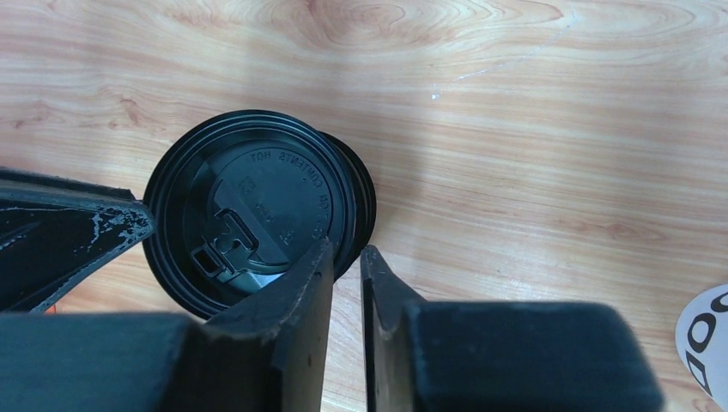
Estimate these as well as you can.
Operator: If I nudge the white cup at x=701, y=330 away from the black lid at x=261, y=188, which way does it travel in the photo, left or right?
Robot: Right.
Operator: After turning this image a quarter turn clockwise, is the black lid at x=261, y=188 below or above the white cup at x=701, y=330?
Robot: Above.
